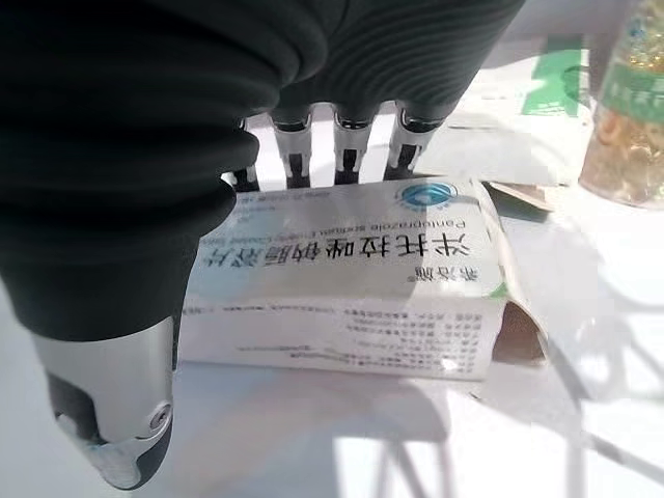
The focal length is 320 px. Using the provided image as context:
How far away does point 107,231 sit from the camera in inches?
1.46

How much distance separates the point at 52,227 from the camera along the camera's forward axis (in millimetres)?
35

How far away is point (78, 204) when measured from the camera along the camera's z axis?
36 mm

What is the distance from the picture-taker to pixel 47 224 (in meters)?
0.035

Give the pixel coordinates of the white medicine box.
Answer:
(342, 281)
